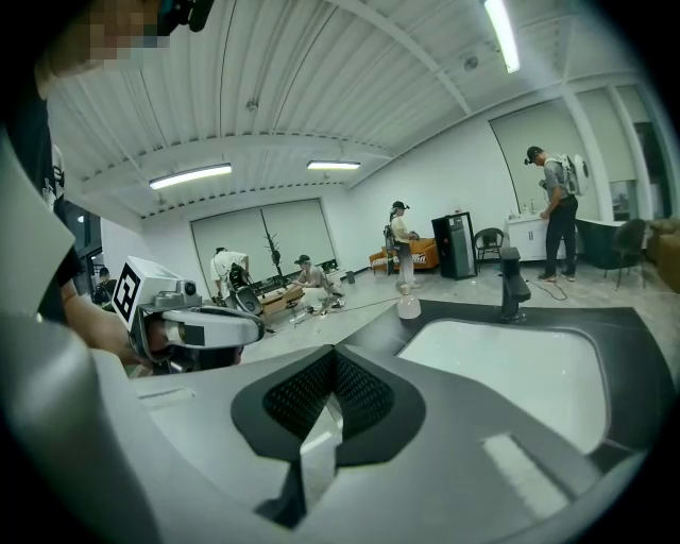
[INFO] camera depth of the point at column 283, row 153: 2.40 meters
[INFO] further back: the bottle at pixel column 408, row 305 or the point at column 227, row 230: The point at column 227, row 230
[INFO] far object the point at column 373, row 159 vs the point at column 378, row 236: The point at column 378, row 236
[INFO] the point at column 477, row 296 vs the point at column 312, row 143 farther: The point at column 312, row 143
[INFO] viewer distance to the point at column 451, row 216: 2.13 meters
